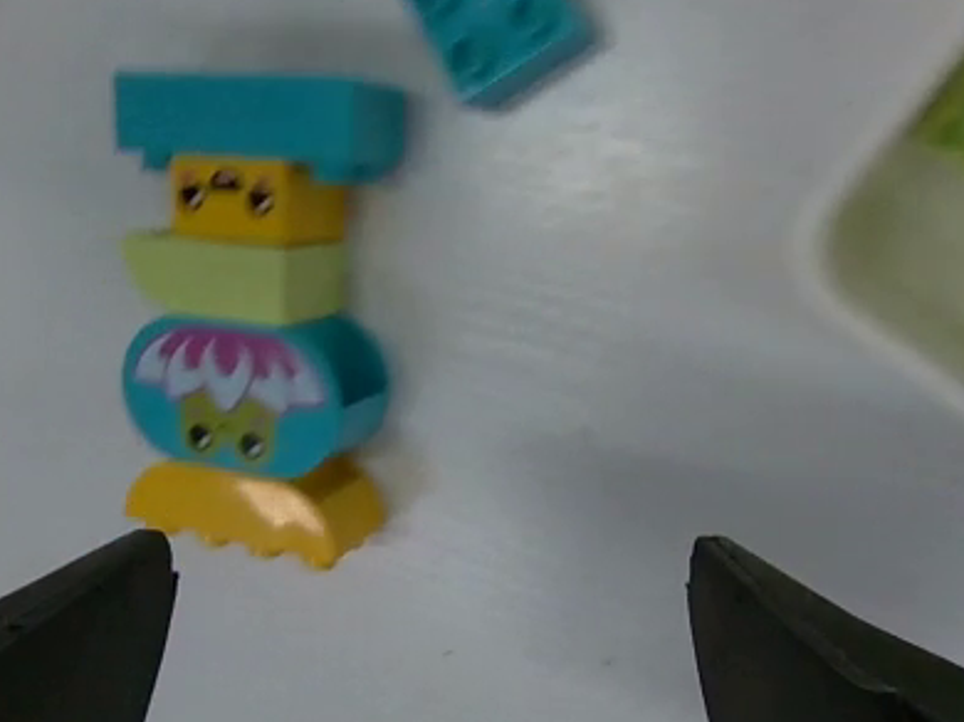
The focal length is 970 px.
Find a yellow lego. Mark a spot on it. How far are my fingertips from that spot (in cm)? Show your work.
Where the fingertips would meet: at (425, 555), depth: about 14.9 cm
Yellow lego: at (236, 201), depth: about 22.9 cm
Ahead = object depth - fingertip depth = 22.9 - 14.9 = 8.0 cm
Right of the fingertips: about -4.8 cm
Down from the fingertips: about -7.3 cm
Distance = sqrt(ahead^2 + right^2 + down^2) = sqrt(8.0^2 + (-4.8)^2 + (-7.3)^2) = 11.8 cm
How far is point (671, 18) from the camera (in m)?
0.217
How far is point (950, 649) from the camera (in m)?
0.228
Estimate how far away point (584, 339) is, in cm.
24.1
